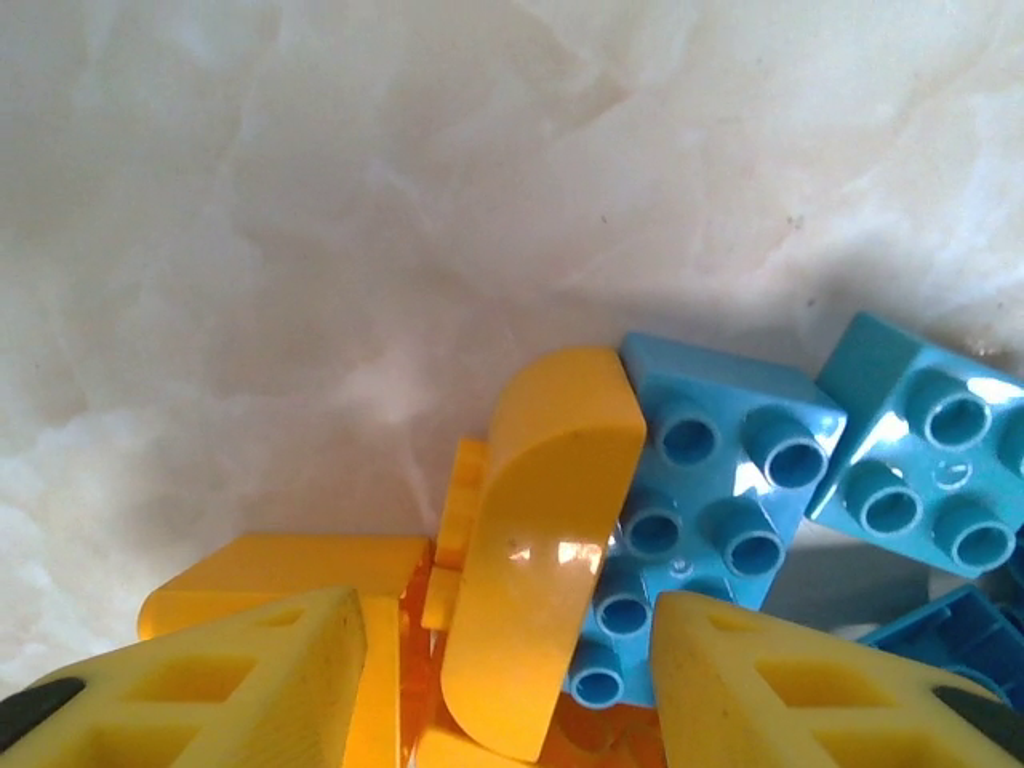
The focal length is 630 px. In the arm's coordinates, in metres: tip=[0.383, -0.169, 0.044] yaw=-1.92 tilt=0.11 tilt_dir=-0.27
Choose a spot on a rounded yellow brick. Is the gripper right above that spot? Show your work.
Rounded yellow brick: at (536, 528)
Going straight down, the gripper lands at: (506, 619)
Offset right in the image: about 0.004 m
Offset up in the image: about 0.016 m
Image right, in the arm's axes = (cos(yaw), sin(yaw)) = (cos(-1.92), sin(-1.92)) = (-0.342, -0.940)
Image up, in the arm's axes = (-sin(yaw), cos(yaw)) = (0.940, -0.342)
Move = offset right * image right + offset up * image up = 0.004 * (-0.342, -0.940) + 0.016 * (0.940, -0.342) = (0.014, -0.009) m
Goal = tip + move = (0.383, -0.169) + (0.014, -0.009) = (0.397, -0.178) m
Length of the move = sqrt(0.014^2 + (-0.009)^2) = 0.017 m
Lined up (within 0.02 m)? 0.017 < 0.02, so yes
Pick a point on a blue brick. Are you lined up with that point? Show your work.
Blue brick: at (712, 480)
Going straight down, the gripper lands at: (506, 619)
Offset right in the image: about 0.030 m
Offset up in the image: about 0.019 m
Image right, in the arm's axes = (cos(yaw), sin(yaw)) = (cos(-1.92), sin(-1.92)) = (-0.342, -0.940)
Image up, in the arm's axes = (-sin(yaw), cos(yaw)) = (0.940, -0.342)
Move = offset right * image right + offset up * image up = 0.030 * (-0.342, -0.940) + 0.019 * (0.940, -0.342) = (0.008, -0.035) m
Goal = tip + move = (0.383, -0.169) + (0.008, -0.035) = (0.391, -0.204) m
Length of the move = sqrt(0.008^2 + (-0.035)^2) = 0.036 m
Lined up (within 0.02 m)? 0.036 >= 0.02, so no
